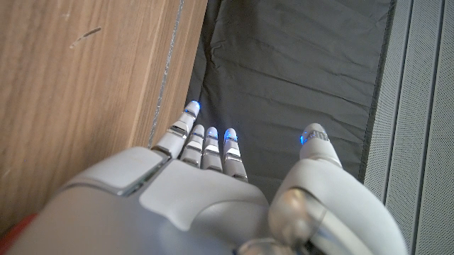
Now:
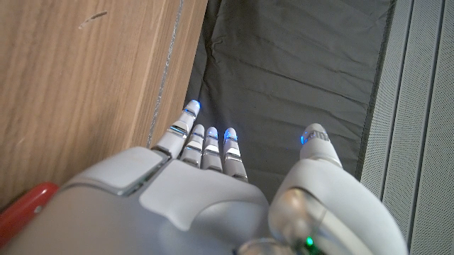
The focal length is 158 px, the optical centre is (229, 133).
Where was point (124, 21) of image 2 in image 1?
[119, 35]
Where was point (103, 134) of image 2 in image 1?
[99, 152]
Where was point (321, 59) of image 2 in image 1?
[322, 62]
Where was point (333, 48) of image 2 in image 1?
[333, 51]
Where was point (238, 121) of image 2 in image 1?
[238, 125]
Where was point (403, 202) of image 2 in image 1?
[406, 204]
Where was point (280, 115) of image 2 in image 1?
[281, 119]
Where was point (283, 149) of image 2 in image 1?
[284, 154]
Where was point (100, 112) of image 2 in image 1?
[95, 131]
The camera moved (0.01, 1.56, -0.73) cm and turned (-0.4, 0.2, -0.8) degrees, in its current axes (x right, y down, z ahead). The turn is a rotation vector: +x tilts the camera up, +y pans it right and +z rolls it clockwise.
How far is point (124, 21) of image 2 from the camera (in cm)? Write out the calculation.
In image 1: (119, 35)
Lens distortion: small, but non-square pixels can throw off triangulation
Estimated depth ≈ 18.1 cm
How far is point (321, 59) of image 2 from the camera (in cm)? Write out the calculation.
In image 1: (322, 62)
Lens distortion: small, but non-square pixels can throw off triangulation
Estimated depth ≈ 68.8 cm
